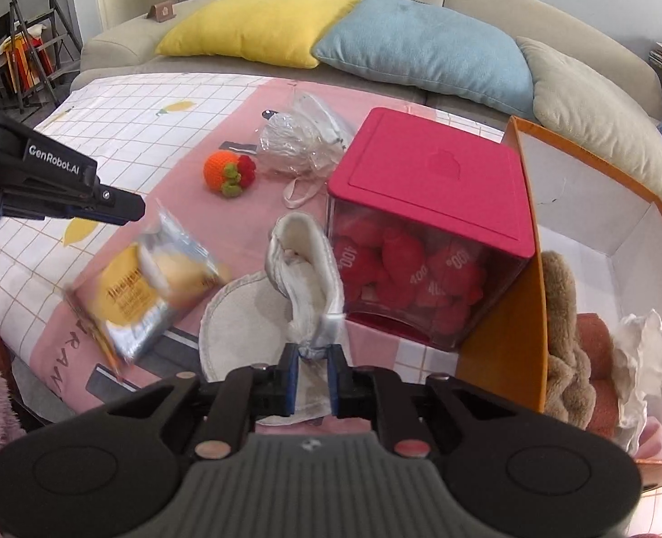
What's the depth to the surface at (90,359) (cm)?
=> 21.7 cm
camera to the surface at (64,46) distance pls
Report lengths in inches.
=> 54.8 in
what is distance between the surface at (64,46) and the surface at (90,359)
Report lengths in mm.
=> 2570 mm
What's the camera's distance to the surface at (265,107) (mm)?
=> 465 mm
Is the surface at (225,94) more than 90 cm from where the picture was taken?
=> no
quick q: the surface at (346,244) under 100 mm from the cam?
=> no
